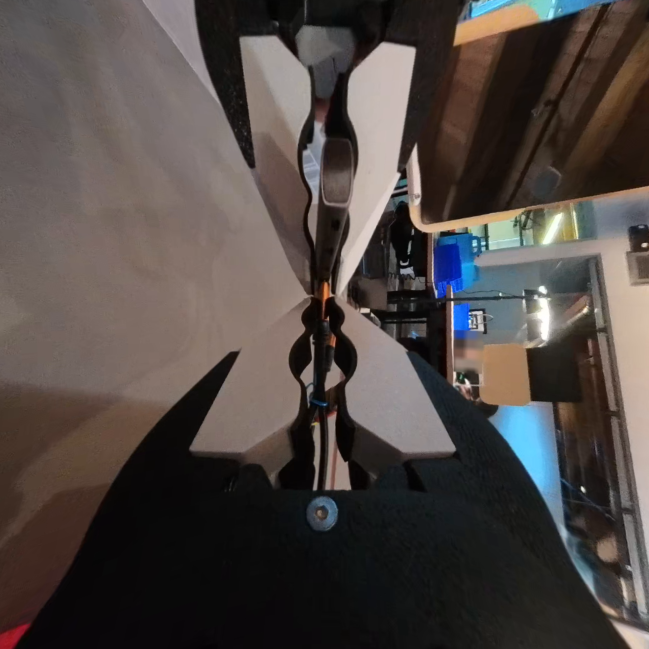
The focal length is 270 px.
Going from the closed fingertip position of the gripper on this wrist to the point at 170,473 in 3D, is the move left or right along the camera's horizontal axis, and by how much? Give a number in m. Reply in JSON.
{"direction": "left", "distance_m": 0.034}

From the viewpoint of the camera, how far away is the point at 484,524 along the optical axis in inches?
1.94

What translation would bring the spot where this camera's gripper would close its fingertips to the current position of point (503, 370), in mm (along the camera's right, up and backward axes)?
(1010, -276, -1385)

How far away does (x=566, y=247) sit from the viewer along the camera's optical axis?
3411 millimetres

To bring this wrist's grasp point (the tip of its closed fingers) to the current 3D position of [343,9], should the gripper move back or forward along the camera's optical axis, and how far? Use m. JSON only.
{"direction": "back", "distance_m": 0.056}

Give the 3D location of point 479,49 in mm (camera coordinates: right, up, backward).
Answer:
(275, 487, -482)

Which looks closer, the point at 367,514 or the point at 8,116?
the point at 367,514

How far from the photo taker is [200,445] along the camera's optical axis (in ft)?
0.217

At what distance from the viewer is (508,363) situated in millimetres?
1535

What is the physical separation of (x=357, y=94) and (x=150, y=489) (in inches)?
5.54

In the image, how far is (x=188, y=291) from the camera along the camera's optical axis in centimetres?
27.3

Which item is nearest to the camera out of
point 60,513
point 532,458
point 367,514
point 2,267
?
point 367,514

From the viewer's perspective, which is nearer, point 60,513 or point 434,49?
point 434,49

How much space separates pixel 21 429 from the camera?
0.551 ft

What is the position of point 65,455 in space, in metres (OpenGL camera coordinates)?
(-0.178, -0.090, -0.186)

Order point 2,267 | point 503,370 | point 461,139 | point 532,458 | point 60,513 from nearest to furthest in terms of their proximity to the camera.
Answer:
point 2,267, point 60,513, point 461,139, point 503,370, point 532,458

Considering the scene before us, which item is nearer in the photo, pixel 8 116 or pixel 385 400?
pixel 385 400

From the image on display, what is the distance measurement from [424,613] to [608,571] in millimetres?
4492

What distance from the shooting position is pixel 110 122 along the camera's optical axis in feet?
0.703

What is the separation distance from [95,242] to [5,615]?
9.34 inches

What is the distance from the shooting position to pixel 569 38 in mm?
467

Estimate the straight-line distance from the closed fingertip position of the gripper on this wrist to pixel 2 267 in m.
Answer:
0.193

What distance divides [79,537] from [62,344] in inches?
5.40

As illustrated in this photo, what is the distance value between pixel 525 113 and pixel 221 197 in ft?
1.911

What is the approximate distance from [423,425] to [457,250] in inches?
83.11

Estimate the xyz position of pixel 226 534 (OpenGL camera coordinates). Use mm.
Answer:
(-17, -37, -47)

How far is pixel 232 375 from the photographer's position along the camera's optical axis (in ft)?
0.284
